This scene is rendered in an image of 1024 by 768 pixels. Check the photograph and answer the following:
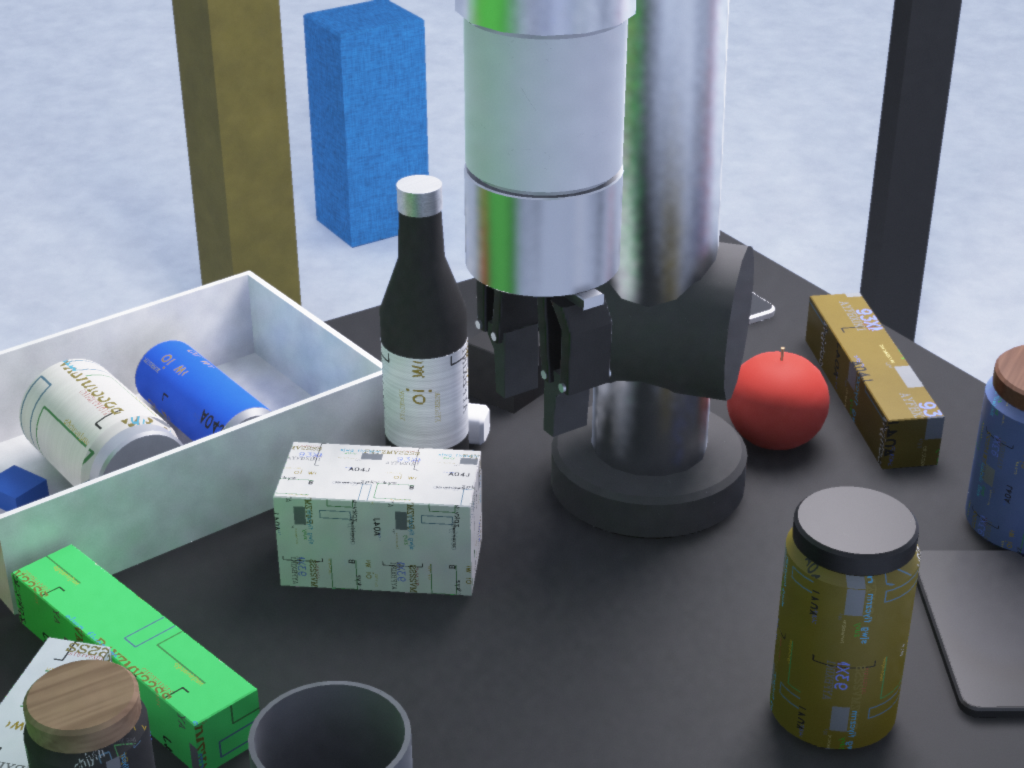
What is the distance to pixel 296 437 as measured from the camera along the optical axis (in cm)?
118.2

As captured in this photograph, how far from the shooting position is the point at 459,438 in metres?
1.193

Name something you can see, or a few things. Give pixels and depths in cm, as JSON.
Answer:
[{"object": "bottle", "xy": [423, 330], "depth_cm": 113.5}]

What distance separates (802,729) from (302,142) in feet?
8.911

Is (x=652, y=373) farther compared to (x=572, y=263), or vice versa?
(x=652, y=373)

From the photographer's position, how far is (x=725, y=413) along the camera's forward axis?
1.304 metres

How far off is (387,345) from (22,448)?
30.6 centimetres

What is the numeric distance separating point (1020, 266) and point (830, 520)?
2.245m

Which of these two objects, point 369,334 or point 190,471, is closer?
point 190,471

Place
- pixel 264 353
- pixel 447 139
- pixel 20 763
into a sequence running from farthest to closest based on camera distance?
pixel 447 139 > pixel 264 353 > pixel 20 763

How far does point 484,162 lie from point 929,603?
19.37 inches

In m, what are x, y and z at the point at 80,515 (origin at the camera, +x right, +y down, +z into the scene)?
(-0.280, 0.085, 1.093)

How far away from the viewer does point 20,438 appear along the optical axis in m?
1.268

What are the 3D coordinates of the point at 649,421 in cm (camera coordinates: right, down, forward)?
(9.3, 2.5, 114.5)

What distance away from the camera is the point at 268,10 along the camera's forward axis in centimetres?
252.1

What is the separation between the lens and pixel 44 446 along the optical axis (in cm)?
118.7

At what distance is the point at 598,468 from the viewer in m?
1.176

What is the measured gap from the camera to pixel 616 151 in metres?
0.773
